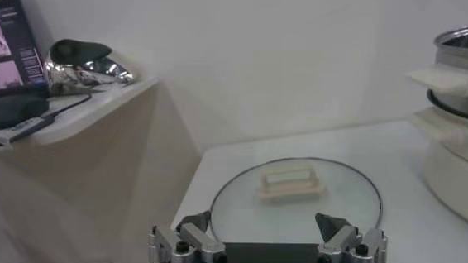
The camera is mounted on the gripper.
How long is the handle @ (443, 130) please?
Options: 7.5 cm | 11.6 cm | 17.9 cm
7.5 cm
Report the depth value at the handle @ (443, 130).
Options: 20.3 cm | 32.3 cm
32.3 cm
